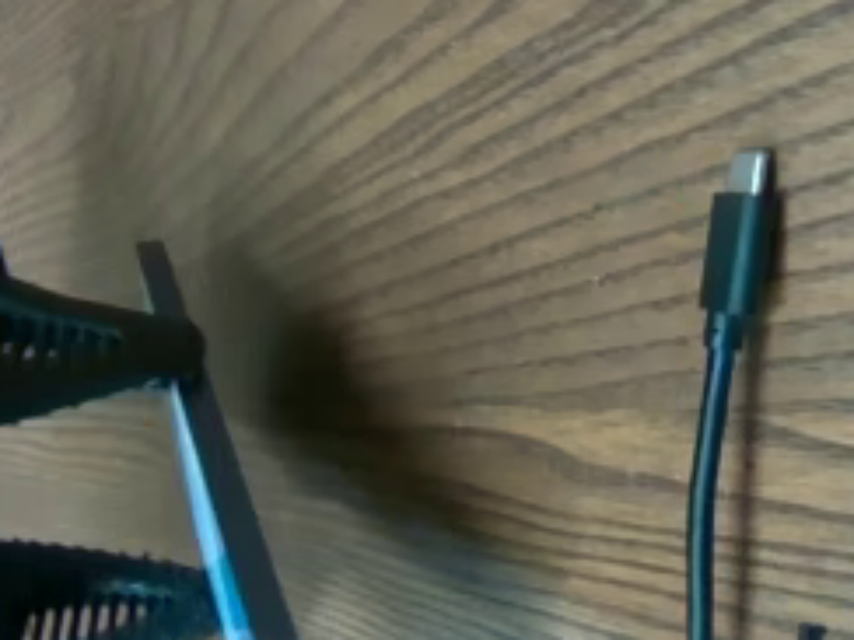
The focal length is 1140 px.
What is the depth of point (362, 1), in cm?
26.6
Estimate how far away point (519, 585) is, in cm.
26.1
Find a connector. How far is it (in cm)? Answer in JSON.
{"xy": [747, 208], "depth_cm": 18.5}
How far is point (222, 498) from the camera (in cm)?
24.6
